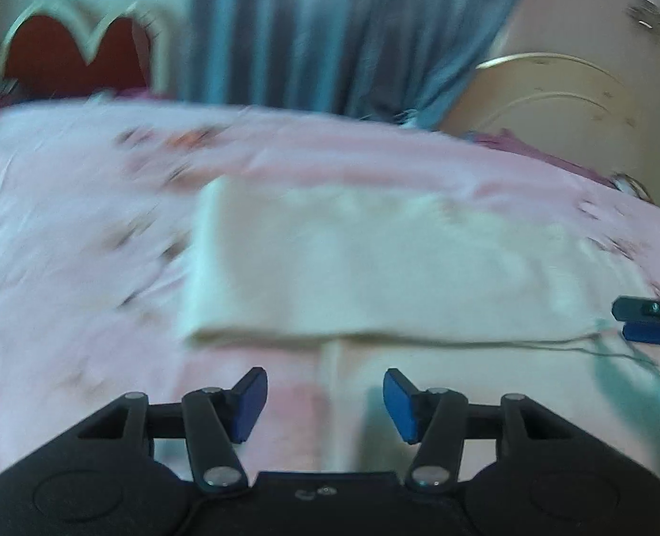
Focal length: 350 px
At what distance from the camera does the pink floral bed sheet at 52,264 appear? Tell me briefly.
Depth: 18.1cm.
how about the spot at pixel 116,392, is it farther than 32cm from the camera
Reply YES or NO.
NO
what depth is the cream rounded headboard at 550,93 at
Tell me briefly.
About 132.5cm.
